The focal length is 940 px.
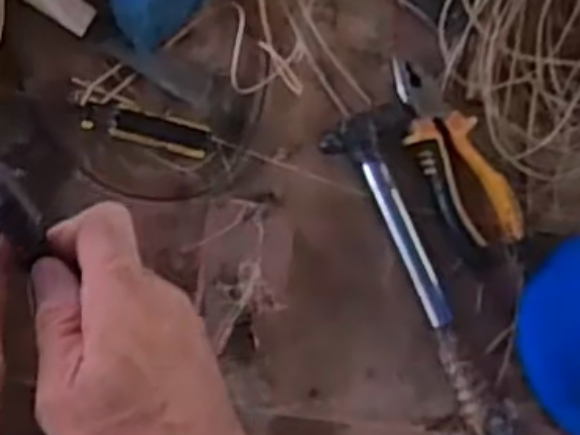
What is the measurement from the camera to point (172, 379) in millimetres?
360

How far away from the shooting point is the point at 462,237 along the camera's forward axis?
0.670 metres

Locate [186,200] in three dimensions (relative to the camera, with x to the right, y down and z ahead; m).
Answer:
(-0.071, -0.012, 0.640)

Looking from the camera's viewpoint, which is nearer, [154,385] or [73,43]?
[154,385]

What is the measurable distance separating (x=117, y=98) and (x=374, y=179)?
7.19 inches

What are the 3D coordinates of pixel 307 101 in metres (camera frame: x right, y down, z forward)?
(0.011, -0.081, 0.662)

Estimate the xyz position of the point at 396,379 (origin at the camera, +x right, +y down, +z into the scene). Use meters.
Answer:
(0.068, 0.107, 0.653)

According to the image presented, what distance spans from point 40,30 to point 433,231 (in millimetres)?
299

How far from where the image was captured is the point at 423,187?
66.7 centimetres

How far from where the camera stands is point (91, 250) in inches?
14.91

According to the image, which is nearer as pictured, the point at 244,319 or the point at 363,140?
the point at 244,319

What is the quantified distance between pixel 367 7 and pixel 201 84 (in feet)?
0.435

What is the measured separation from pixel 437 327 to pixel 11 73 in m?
0.329

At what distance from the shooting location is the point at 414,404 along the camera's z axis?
2.133ft

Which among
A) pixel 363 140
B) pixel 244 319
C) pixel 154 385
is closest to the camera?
pixel 154 385

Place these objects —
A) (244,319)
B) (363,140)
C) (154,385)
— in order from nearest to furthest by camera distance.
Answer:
(154,385) < (244,319) < (363,140)

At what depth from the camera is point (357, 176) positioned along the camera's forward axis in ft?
2.161

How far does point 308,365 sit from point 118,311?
0.293 meters

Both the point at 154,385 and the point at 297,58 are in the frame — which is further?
the point at 297,58

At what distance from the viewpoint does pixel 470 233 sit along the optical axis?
655mm

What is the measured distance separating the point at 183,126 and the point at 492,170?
21.0 cm

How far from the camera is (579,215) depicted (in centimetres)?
70.6

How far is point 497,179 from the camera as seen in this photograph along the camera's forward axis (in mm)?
666
